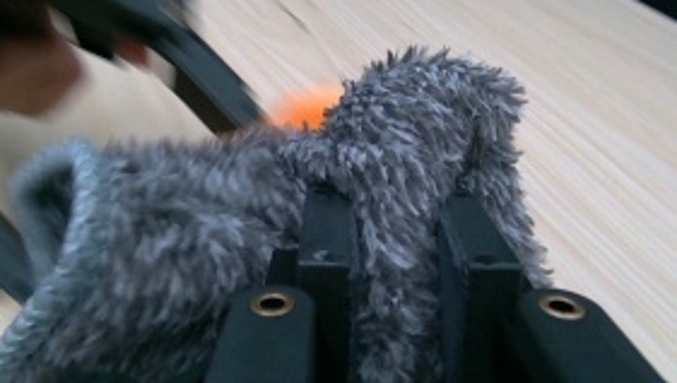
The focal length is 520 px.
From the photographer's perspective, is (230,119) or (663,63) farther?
(663,63)

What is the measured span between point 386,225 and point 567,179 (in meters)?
0.253

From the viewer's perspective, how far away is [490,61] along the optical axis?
1.285 feet

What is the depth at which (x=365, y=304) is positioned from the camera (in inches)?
3.30

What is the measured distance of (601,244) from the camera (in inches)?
10.70

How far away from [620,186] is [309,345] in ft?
0.974

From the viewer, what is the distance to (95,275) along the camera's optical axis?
8.4cm

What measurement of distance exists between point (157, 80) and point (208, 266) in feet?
0.893

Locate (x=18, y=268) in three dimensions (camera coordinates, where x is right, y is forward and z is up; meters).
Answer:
(-0.073, 0.119, -0.018)

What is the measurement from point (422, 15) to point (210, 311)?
0.396 meters

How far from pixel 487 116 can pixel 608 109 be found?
0.316m

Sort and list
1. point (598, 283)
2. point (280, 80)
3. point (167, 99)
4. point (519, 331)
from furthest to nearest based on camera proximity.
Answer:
point (280, 80)
point (167, 99)
point (598, 283)
point (519, 331)

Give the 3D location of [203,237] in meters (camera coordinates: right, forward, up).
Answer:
(-0.023, 0.088, -0.008)

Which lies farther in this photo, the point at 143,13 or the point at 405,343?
the point at 143,13

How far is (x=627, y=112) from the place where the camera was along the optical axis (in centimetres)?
36.3

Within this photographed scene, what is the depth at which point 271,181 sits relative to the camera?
9.2 centimetres

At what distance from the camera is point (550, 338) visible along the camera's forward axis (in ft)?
0.208

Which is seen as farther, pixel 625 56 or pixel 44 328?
pixel 625 56

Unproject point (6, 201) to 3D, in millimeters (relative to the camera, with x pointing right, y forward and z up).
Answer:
(-159, 247, -5)

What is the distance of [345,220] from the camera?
8.1 cm

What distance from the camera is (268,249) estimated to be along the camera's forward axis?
3.46 inches

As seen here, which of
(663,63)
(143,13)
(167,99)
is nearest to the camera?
(143,13)

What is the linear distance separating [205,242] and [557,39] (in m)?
0.419
